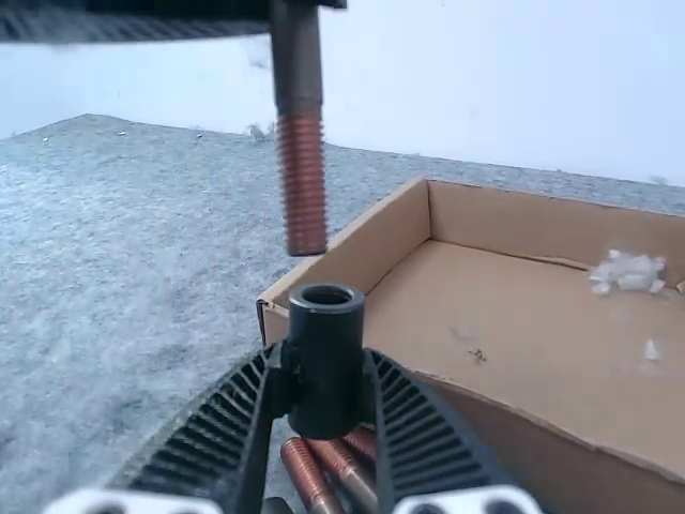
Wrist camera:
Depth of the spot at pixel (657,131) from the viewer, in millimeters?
359 millimeters.
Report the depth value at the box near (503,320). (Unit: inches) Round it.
9 inches.
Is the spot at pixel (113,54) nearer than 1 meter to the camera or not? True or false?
True.
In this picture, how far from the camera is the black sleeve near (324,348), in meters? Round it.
0.11 meters.
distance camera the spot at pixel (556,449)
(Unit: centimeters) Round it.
13 centimeters.
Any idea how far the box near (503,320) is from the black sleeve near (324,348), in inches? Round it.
6 inches.
